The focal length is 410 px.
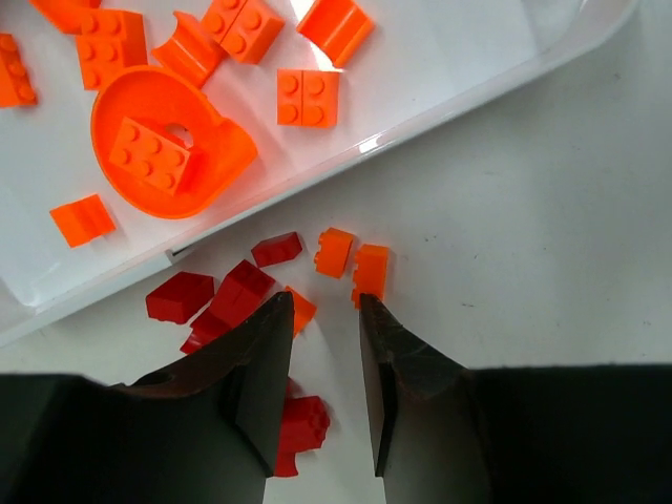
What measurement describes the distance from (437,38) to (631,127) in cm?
6.2

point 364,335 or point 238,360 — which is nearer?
point 238,360

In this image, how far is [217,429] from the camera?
0.067 metres

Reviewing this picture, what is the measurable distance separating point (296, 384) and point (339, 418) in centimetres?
2.5

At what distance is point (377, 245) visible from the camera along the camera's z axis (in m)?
0.149

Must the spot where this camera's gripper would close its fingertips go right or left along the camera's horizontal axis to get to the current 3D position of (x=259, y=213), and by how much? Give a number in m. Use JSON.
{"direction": "left", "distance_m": 0.024}

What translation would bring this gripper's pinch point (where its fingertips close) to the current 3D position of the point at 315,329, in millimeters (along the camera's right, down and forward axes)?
(-4, 13, 20)

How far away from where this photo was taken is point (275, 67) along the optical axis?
129 millimetres

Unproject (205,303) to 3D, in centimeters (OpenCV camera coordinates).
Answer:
(-5.5, 1.9, 17.0)

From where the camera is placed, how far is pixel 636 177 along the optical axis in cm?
12.2

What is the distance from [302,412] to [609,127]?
5.99 inches

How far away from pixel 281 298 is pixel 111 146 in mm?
75

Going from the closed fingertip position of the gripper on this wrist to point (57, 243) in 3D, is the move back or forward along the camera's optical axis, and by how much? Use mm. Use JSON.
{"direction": "forward", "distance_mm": 28}

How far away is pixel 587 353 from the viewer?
0.147m

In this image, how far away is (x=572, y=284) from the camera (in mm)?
138

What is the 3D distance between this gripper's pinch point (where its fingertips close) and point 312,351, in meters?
0.035

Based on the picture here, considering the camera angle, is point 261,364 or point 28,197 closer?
point 261,364

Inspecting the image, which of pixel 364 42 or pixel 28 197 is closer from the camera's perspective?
pixel 364 42

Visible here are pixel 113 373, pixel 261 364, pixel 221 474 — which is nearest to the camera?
pixel 221 474

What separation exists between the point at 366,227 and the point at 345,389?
75 mm

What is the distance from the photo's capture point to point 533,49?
113 millimetres

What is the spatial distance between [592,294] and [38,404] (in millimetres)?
153

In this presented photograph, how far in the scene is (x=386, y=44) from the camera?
12.0cm

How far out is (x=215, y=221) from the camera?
0.457 ft

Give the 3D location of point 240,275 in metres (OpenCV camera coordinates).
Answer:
(-0.037, 0.007, 0.155)

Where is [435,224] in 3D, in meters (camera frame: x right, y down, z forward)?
(0.033, -0.012, 0.141)

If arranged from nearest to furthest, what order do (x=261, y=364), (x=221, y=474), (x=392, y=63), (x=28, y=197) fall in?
(x=221, y=474), (x=261, y=364), (x=392, y=63), (x=28, y=197)
